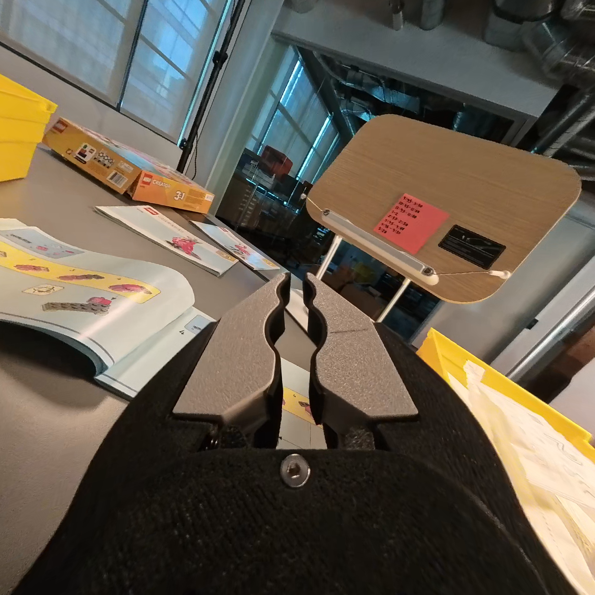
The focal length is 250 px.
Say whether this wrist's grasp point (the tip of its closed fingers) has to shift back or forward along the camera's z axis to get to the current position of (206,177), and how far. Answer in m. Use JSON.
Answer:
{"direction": "forward", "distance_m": 3.142}

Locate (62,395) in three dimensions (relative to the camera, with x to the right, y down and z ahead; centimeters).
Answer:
(-12.9, 5.4, 13.7)

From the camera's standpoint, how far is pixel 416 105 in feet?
10.500

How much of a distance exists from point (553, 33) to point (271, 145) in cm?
359.7

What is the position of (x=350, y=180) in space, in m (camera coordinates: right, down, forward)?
(0.094, -0.210, 0.446)

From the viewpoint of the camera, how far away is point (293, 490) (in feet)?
0.156

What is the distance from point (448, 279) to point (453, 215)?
0.099m

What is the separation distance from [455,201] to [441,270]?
110mm

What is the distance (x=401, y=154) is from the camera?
0.423 meters

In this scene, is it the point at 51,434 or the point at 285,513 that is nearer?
the point at 285,513

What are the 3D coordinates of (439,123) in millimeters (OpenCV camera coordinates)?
(1978, -2413, 3468)

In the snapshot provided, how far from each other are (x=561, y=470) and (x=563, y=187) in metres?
0.341

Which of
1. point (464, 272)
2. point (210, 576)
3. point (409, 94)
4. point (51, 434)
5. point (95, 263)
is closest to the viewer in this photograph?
point (210, 576)

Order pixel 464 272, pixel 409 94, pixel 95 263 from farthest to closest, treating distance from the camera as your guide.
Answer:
pixel 409 94 > pixel 464 272 > pixel 95 263

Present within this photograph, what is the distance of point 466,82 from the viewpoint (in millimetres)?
2209

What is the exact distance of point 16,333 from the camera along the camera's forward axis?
0.502ft

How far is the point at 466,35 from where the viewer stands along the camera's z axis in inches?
85.81

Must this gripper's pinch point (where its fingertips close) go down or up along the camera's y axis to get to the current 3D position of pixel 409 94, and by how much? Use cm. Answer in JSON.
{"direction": "up", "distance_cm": 249.8}

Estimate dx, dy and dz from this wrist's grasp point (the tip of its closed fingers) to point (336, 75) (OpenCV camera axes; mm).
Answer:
(544, -3066, 3309)

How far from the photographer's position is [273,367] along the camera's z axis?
7.7cm

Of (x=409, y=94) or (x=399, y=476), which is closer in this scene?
(x=399, y=476)

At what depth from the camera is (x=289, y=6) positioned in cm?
280.1

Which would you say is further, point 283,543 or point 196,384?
point 196,384

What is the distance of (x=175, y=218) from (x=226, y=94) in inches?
137.94

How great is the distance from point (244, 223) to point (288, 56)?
8.127 feet

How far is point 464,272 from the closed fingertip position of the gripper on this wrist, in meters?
0.272

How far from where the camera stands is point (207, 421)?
0.208 feet
